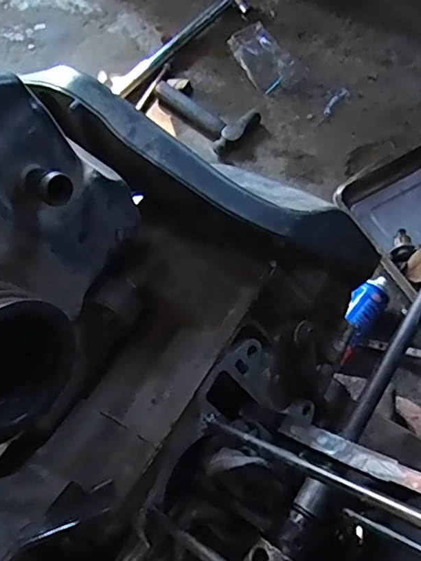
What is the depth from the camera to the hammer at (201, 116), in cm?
96.9
